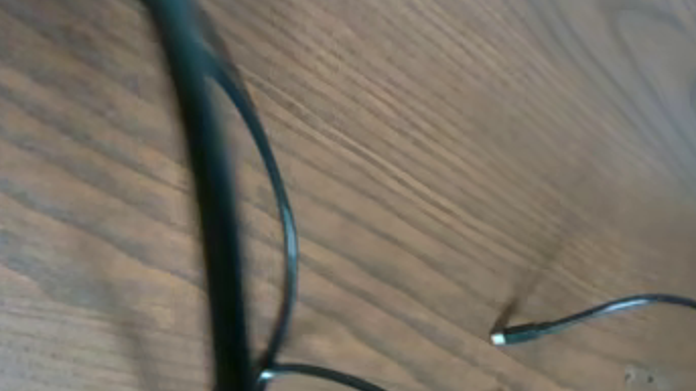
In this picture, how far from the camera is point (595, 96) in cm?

39.1 cm

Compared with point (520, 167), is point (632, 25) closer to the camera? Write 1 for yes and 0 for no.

0

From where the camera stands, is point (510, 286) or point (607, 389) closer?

Point (510, 286)

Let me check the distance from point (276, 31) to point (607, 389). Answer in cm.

33.8 cm

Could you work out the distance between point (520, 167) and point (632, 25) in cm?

14.0 cm

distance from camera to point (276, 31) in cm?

25.3 cm

